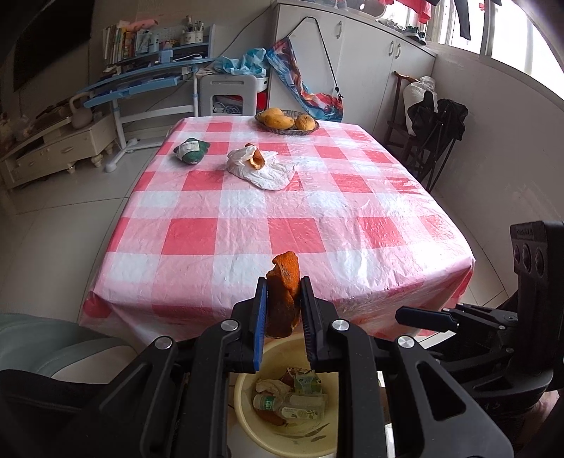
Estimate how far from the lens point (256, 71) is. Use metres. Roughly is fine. 0.96 metres
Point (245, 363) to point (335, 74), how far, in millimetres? 1436 millimetres
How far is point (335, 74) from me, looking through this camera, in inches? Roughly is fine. 41 inches
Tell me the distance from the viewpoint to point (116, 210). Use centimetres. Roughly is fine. 80 centimetres
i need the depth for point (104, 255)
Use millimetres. 174 millimetres
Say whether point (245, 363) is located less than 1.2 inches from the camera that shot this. no
